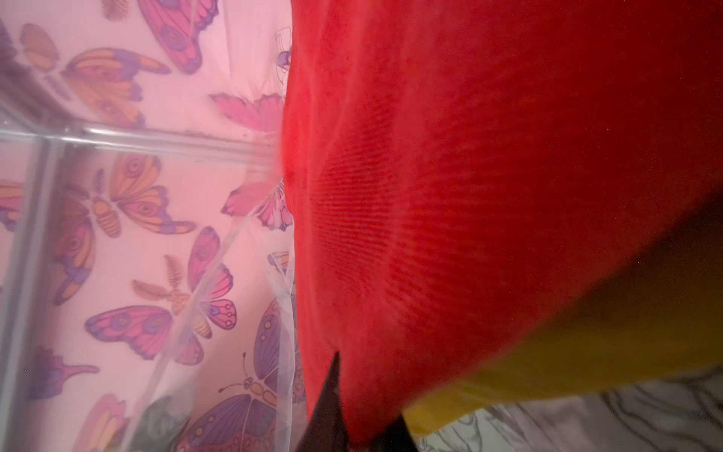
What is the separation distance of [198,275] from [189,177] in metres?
0.168

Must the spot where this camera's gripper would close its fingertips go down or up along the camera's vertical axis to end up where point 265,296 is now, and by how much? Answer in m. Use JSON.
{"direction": "down", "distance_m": 0.080}

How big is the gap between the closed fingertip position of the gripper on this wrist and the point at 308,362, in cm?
5.4

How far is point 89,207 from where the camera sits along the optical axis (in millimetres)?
405

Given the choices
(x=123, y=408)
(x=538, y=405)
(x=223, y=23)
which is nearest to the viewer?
(x=538, y=405)

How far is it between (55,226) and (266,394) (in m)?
0.411

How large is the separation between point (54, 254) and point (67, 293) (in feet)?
0.190

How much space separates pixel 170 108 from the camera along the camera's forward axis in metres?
0.395

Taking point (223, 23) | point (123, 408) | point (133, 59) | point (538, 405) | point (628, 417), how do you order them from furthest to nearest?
1. point (123, 408)
2. point (133, 59)
3. point (223, 23)
4. point (538, 405)
5. point (628, 417)

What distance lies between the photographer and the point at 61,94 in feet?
1.176

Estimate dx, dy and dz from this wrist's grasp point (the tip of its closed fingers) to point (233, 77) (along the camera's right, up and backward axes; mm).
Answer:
(-166, 233, -249)

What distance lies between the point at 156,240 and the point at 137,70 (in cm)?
24.1

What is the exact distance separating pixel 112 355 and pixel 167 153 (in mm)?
313

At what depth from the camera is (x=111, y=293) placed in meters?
0.396

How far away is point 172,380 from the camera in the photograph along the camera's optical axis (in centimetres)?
40.1

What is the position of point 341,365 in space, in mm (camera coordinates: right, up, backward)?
(-4, -43, -82)

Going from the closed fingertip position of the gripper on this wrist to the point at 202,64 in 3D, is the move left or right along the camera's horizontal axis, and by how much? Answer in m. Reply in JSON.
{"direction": "left", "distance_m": 0.196}

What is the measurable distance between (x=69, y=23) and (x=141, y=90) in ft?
0.310

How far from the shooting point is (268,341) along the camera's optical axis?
0.464 metres

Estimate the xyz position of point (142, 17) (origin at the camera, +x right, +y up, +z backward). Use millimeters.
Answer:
(-224, 199, -266)

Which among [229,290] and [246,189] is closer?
[229,290]

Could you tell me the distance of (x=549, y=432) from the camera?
0.082m

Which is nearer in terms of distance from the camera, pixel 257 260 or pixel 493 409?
pixel 493 409

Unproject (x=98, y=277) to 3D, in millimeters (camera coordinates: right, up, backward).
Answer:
(-398, -82, -393)

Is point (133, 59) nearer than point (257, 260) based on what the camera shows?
Yes

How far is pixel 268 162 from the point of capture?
51.8cm

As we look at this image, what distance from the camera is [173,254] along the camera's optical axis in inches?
17.13
